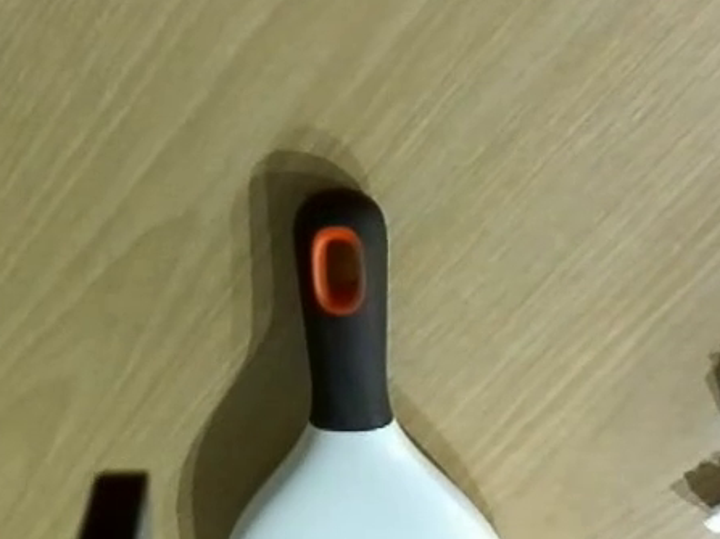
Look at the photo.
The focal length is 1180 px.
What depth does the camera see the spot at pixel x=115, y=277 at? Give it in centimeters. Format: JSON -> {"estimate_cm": 51.3}
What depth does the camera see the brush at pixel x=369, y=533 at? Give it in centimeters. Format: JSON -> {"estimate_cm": 52.5}
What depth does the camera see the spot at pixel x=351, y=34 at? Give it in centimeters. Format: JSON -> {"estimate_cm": 45.3}
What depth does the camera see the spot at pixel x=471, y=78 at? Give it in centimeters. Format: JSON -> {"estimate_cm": 45.7}
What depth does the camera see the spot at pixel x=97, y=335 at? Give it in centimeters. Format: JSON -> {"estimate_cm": 52.9}
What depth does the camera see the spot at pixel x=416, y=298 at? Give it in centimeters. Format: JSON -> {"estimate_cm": 50.5}
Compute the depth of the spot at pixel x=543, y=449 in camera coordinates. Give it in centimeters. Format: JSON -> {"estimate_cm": 53.5}
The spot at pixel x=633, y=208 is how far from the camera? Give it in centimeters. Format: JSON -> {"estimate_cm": 47.6}
